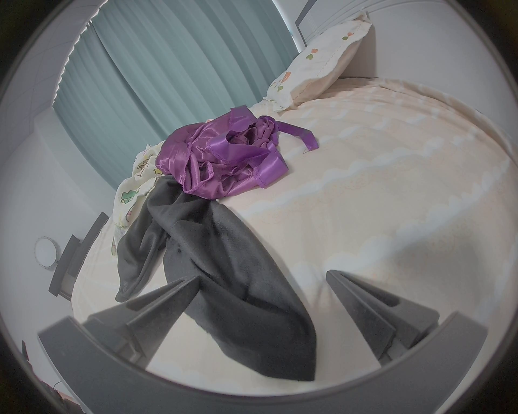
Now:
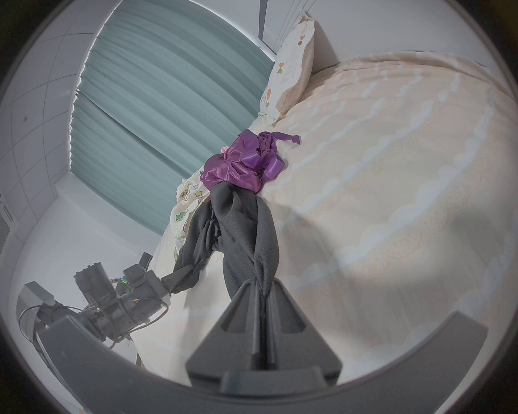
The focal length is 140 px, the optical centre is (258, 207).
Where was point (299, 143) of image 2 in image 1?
[315, 147]
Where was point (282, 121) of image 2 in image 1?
[293, 112]
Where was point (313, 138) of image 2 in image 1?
[341, 148]
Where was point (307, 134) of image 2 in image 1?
[331, 139]
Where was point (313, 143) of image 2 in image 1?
[342, 155]
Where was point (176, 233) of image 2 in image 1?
[117, 219]
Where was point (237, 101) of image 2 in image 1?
[244, 79]
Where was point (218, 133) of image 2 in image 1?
[213, 105]
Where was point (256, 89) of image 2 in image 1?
[271, 75]
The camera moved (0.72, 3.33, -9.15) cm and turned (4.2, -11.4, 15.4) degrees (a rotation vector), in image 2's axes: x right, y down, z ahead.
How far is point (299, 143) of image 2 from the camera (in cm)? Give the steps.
In image 1: (315, 147)
Lens distortion: too large to triangulate
Depth by eye ~ 24.8 cm
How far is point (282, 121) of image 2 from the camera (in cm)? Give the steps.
In image 1: (293, 112)
Lens distortion: too large to triangulate
Depth by eye ~ 40.0 cm
